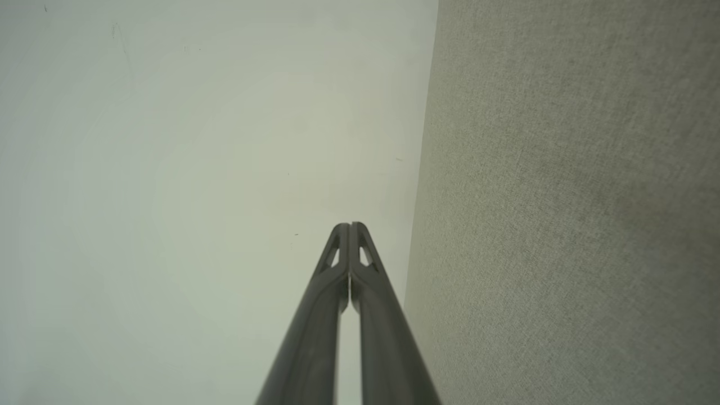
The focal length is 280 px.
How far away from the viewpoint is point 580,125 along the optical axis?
146 mm

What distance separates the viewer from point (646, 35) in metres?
0.109

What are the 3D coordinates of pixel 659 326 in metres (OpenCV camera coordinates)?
(0.129, 0.045, 0.114)

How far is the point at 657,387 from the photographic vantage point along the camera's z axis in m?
0.113

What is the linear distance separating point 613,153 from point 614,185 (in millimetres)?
15

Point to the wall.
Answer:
(197, 169)

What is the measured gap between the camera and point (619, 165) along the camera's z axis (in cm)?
12.7

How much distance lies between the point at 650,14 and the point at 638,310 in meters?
0.129

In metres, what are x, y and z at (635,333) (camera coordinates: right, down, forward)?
(0.128, 0.051, 0.124)

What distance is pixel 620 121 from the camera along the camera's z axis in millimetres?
125

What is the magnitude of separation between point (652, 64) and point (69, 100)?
2.215 feet

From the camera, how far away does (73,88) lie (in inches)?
16.04

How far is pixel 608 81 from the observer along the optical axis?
12.9 centimetres

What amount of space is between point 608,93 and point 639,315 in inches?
4.19

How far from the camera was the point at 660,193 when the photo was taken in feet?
0.363
